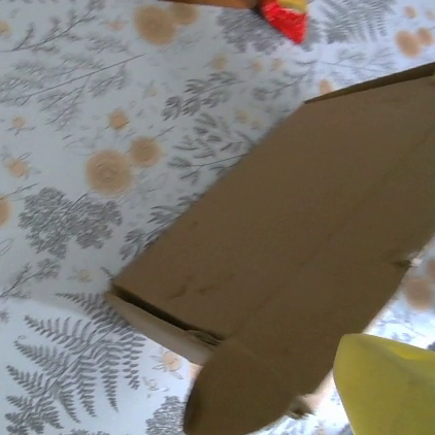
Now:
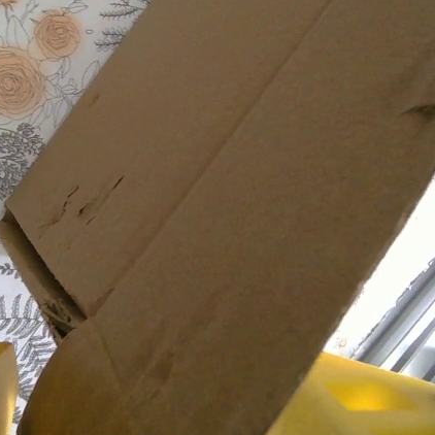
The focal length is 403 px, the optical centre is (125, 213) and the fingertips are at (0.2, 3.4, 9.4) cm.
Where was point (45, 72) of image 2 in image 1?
[132, 173]
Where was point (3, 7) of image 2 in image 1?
[114, 129]
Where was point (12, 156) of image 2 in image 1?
[99, 220]
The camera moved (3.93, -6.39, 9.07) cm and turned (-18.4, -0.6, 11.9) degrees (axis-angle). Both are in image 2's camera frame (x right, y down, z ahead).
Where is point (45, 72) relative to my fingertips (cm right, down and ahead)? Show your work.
Match in image 1: (132, 173)
Lens distortion: small
Corrected for the turn = (132, 173) rotated by (18.4, 0.6, -11.9) degrees = (114, 33)
Parallax in x = 114 - 45 = 69 px
Pixels from centre = 114 - 125 = -11 px
Depth = (focal length * move right - pixels from centre * move ahead) / parallax = (403 * 3.93 - (-11) * 9.07) / 69 = (1583.79 - (-99.77)) / 69 = 1683.56 / 69 = 24.4 cm
Right of the camera = (x - centre x) * depth / focal length = (45 - 125) * 24.4 / 403 = -4.8 cm
Down from the camera = (y - centre y) * depth / focal length = (72 - 213) * 24.4 / 403 = -8.5 cm
From the fingertips = (right, down, depth) - fingertips = (-4.8, -8.5, 24.4) - (0.2, 3.4, 9.4) = (-5.0, -11.9, 15.0) cm
Between the fingers? no
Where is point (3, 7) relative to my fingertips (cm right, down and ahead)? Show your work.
Match in image 1: (114, 129)
Lens distortion: small
Corrected for the turn = (114, 129) rotated by (18.4, 0.6, -11.9) degrees = (83, -16)
Parallax in x = 83 - 3 = 80 px
Pixels from centre = 83 - 125 = -42 px
Depth = (focal length * move right - pixels from centre * move ahead) / parallax = (403 * 3.93 - (-42) * 9.07) / 80 = (1583.79 - (-380.94)) / 80 = 1964.73 / 80 = 24.6 cm
Right of the camera = (x - centre x) * depth / focal length = (3 - 125) * 24.6 / 403 = -7.4 cm
Down from the camera = (y - centre y) * depth / focal length = (7 - 213) * 24.6 / 403 = -12.6 cm
From the fingertips = (right, down, depth) - fingertips = (-7.4, -12.6, 24.6) - (0.2, 3.4, 9.4) = (-7.6, -16.0, 15.2) cm
Between the fingers? no
